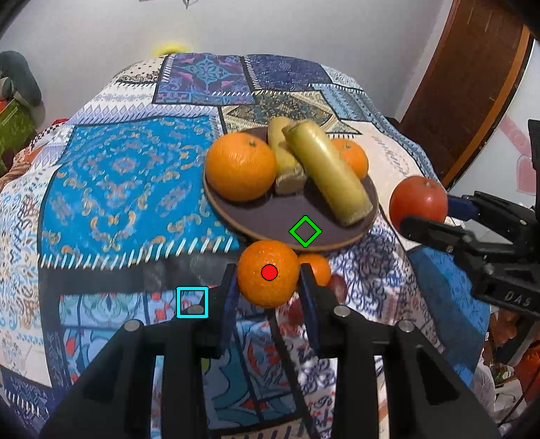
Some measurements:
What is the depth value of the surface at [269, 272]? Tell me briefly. Close to 10.1 cm.
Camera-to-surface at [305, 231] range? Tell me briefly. The surface at [305, 231] sits about 19.6 cm away.
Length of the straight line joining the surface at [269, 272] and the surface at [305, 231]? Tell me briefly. That's roughly 10.2 cm.
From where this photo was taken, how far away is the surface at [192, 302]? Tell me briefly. It's 14.9 cm away.
